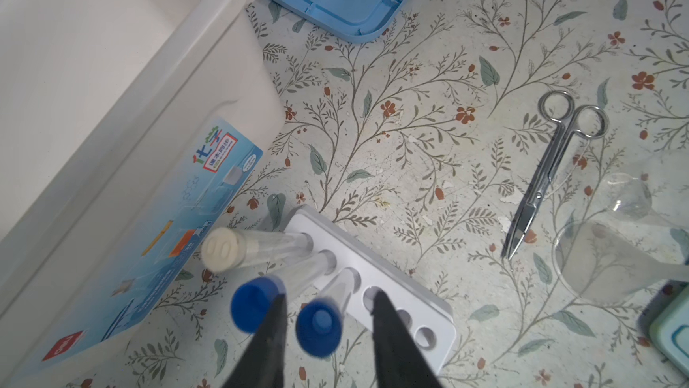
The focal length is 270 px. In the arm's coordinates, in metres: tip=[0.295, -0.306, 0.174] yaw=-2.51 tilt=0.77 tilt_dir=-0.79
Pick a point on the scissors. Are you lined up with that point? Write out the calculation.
Scissors: pixel (567, 122)
Going straight down, the gripper lands at: (326, 309)
Offset right in the image ≈ 0.205 m
Offset up in the image ≈ 0.121 m
Image right, in the arm's axes = (cos(yaw), sin(yaw)) = (cos(-2.51), sin(-2.51)) = (-0.807, -0.590)
Image up, in the arm's axes = (-sin(yaw), cos(yaw)) = (0.590, -0.807)
Move = offset right · image right + offset up · image up = 0.205 · (-0.807, -0.590) + 0.121 · (0.590, -0.807) = (-0.094, -0.219) m
New position = tip + move = (0.295, -0.306) + (-0.094, -0.219) = (0.201, -0.525) m
Length of the move = √((-0.094)² + (-0.219)²) = 0.238 m
Lined up (within 0.02 m)? 0.238 ≥ 0.02, so no
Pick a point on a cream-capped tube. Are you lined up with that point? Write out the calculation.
Cream-capped tube: pixel (232, 247)
Going straight down, the gripper lands at: (326, 309)
Offset right in the image ≈ -0.035 m
Offset up in the image ≈ 0.020 m
Image right, in the arm's axes = (cos(yaw), sin(yaw)) = (cos(-2.51), sin(-2.51)) = (-0.807, -0.590)
Image up, in the arm's axes = (-sin(yaw), cos(yaw)) = (0.590, -0.807)
Move = offset right · image right + offset up · image up = -0.035 · (-0.807, -0.590) + 0.020 · (0.590, -0.807) = (0.040, 0.005) m
New position = tip + move = (0.295, -0.306) + (0.040, 0.005) = (0.335, -0.301) m
Length of the move = √(0.040² + 0.005²) = 0.040 m
Lined up (within 0.02 m)? 0.040 ≥ 0.02, so no
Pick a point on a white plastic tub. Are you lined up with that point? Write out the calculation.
White plastic tub: pixel (106, 51)
Going straight down, the gripper lands at: (326, 309)
Offset right in the image ≈ -0.247 m
Offset up in the image ≈ 0.203 m
Image right, in the arm's axes = (cos(yaw), sin(yaw)) = (cos(-2.51), sin(-2.51)) = (-0.807, -0.590)
Image up, in the arm's axes = (-sin(yaw), cos(yaw)) = (0.590, -0.807)
Move = offset right · image right + offset up · image up = -0.247 · (-0.807, -0.590) + 0.203 · (0.590, -0.807) = (0.319, -0.018) m
New position = tip + move = (0.295, -0.306) + (0.319, -0.018) = (0.614, -0.324) m
Length of the move = √(0.319² + (-0.018)²) = 0.320 m
Lined up (within 0.02 m)? 0.320 ≥ 0.02, so no
